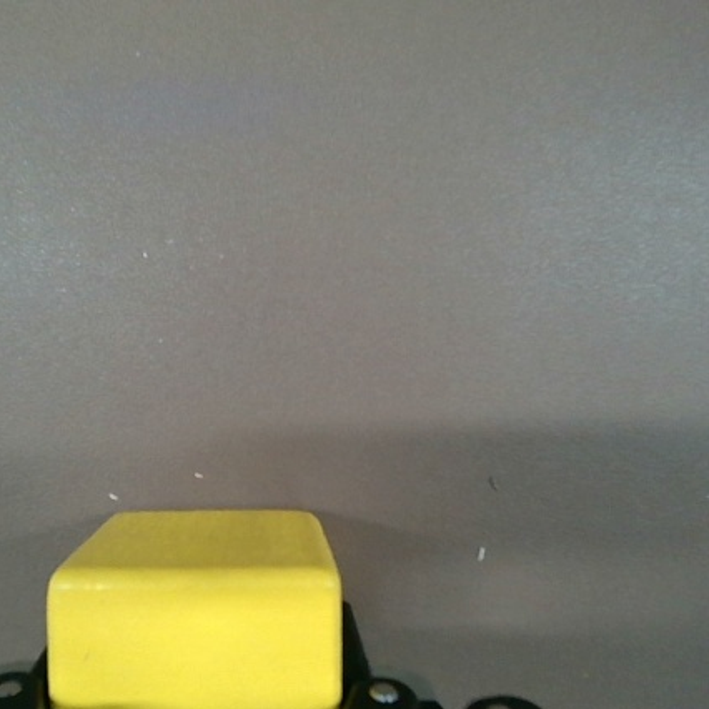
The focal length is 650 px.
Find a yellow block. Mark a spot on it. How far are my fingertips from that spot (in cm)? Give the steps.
Where the fingertips would meet: pixel (218, 636), depth ≈ 16.4 cm
Yellow block: pixel (195, 623), depth ≈ 10.4 cm
Forward = object depth − fingertip depth = 10.4 − 16.4 = -6.0 cm
Right of the fingertips ≈ 0.0 cm
Down from the fingertips ≈ -2.4 cm
Distance = √(forward² + right² + down²) = √((-6.0)² + 0.0² + (-2.4)²) = 6.5 cm
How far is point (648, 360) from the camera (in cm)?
15.0
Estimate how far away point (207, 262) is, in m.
0.152
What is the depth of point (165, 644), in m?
0.105
